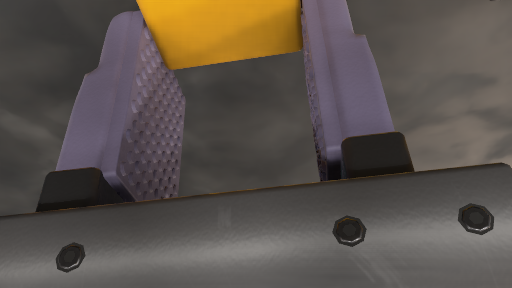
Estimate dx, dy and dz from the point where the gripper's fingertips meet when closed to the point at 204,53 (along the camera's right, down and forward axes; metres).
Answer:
(-0.008, 0.003, -0.009)

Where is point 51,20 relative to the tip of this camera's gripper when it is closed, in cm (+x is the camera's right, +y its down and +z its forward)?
(-6.9, -1.7, 3.0)

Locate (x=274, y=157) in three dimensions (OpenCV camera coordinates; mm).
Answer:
(10, 7, 236)

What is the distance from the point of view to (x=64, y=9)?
0.507ft

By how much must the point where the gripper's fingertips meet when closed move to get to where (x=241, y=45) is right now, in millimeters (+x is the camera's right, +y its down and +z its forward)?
(2, 1, -11)

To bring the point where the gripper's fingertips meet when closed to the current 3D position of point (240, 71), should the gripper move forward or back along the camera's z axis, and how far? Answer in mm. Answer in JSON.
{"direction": "forward", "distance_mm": 54}

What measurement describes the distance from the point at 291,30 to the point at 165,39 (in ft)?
0.110

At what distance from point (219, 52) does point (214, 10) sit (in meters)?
0.014

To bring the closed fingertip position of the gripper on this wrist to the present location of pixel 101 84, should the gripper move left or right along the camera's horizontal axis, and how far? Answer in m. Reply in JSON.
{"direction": "left", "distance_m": 0.029}

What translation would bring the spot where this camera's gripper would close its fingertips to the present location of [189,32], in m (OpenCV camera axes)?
(-0.011, -0.001, -0.015)

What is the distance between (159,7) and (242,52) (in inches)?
1.01

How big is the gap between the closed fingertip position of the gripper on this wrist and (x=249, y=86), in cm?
6.2

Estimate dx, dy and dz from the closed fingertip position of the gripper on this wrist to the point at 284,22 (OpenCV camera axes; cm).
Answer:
(1.4, -0.4, -1.6)

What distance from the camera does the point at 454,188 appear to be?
6.4cm

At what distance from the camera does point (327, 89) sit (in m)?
0.089

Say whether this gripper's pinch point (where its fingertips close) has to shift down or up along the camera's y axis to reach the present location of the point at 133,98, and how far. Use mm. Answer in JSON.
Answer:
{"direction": "down", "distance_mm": 17}

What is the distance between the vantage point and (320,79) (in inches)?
3.57

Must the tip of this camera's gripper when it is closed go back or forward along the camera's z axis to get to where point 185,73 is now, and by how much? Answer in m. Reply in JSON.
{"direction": "forward", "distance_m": 0.054}

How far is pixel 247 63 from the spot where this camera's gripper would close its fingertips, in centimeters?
5.1

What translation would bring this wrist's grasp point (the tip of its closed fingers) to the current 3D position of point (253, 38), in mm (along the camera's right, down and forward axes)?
(5, 0, -12)
